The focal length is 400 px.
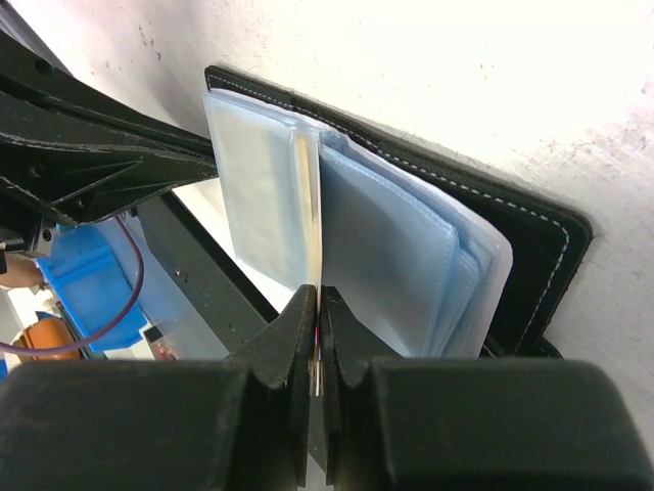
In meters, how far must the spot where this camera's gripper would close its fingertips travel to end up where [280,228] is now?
0.04

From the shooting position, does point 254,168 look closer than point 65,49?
Yes

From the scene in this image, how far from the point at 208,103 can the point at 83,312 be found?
2.309ft

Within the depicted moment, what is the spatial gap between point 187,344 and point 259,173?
19.67 inches

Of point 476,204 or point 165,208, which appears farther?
point 165,208

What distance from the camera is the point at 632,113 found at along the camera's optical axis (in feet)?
0.24

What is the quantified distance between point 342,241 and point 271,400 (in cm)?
10.7

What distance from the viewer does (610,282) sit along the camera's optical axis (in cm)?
9.0

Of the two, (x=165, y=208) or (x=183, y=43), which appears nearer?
(x=183, y=43)

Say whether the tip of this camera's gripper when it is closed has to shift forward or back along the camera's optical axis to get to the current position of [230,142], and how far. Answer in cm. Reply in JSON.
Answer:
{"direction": "forward", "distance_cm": 2.2}

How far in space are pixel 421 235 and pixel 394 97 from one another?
0.04 metres

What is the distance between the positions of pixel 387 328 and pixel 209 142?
125mm

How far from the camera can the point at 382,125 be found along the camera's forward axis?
120mm

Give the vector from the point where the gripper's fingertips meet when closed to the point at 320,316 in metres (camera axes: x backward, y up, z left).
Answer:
(0.019, -0.005, -0.001)

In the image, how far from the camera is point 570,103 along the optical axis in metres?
0.08

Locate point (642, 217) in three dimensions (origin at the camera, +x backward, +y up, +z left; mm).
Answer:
(-80, 5, -64)

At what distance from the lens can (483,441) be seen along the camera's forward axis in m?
0.03

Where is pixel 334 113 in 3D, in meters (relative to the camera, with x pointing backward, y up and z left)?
(-0.133, 0.043, -0.003)

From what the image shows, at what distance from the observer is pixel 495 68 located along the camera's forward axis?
88 millimetres

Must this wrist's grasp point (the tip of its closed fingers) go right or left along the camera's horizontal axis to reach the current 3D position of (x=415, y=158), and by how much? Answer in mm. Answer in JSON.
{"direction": "right", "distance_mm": 28}

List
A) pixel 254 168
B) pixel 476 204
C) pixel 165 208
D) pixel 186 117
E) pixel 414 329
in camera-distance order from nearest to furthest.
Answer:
1. pixel 476 204
2. pixel 414 329
3. pixel 254 168
4. pixel 186 117
5. pixel 165 208

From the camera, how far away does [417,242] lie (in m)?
0.12

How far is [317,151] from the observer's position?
0.13 metres

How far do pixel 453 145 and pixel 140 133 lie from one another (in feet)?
0.47

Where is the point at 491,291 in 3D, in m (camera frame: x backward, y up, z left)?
(-0.102, -0.012, -0.042)

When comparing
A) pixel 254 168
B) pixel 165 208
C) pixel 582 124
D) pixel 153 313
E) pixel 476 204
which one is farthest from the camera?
pixel 153 313

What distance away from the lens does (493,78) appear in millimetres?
89
